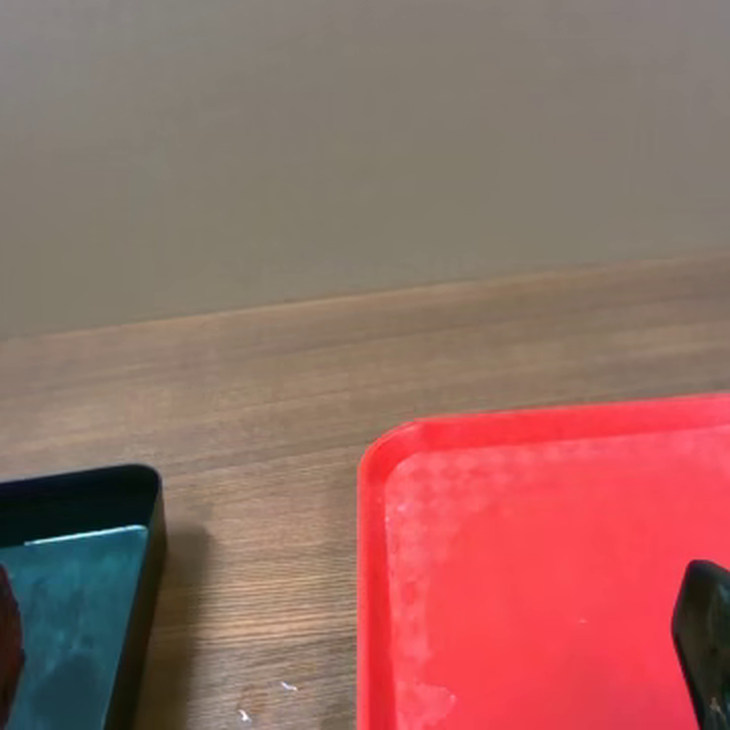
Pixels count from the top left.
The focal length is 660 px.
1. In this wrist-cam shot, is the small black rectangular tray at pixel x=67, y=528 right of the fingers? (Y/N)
N
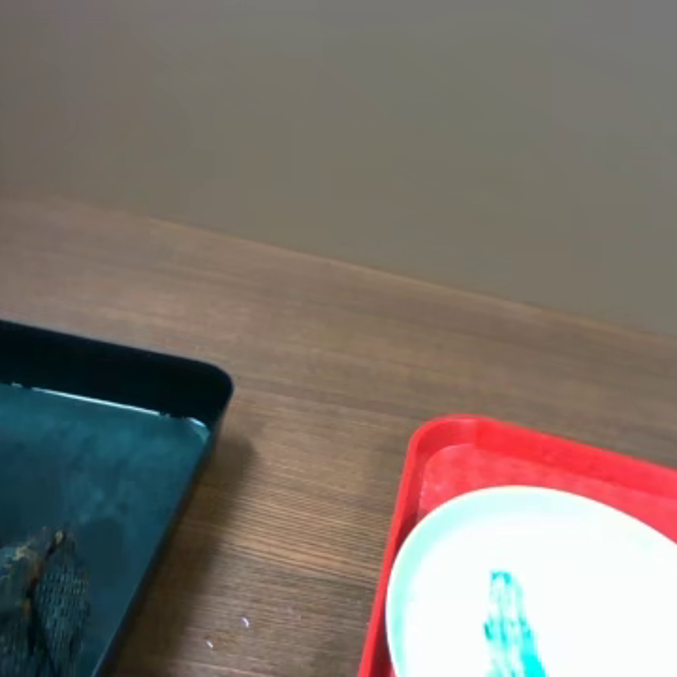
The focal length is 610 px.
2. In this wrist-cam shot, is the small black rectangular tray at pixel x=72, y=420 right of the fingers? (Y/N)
N
